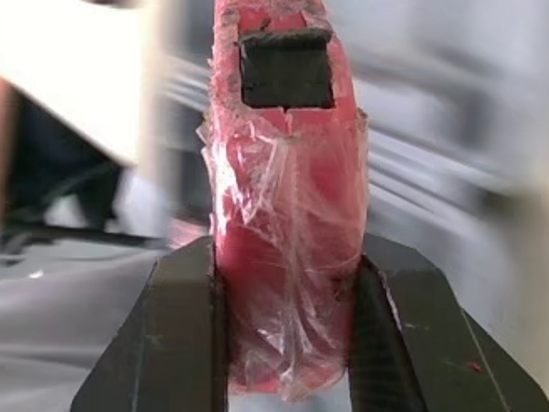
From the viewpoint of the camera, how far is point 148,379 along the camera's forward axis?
0.065 meters

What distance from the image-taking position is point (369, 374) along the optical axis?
0.079 meters

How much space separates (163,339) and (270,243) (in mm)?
18

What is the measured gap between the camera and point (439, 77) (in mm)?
190

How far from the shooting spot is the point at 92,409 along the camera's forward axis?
6.2cm

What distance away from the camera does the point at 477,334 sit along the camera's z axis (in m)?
0.071

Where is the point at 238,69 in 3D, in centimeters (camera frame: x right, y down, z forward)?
(-0.5, -1.7, 8.2)

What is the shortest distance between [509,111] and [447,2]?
0.037 metres

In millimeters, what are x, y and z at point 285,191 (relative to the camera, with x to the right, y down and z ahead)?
(1, -2, 77)

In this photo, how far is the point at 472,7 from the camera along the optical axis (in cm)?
18.1

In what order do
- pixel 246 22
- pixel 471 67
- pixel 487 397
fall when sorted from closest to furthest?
pixel 487 397 → pixel 246 22 → pixel 471 67

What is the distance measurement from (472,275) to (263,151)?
0.386ft

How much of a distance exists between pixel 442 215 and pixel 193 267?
0.380 feet

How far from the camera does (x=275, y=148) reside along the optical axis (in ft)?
0.248

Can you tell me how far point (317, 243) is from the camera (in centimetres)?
7.9

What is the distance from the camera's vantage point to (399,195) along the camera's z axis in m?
0.198

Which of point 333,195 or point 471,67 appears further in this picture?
point 471,67

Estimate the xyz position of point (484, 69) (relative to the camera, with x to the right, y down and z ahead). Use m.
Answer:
(0.056, -0.037, 0.179)

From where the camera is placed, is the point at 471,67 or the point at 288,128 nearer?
the point at 288,128

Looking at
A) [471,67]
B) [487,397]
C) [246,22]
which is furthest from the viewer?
[471,67]

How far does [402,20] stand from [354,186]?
0.137 metres

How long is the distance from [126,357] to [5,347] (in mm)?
817
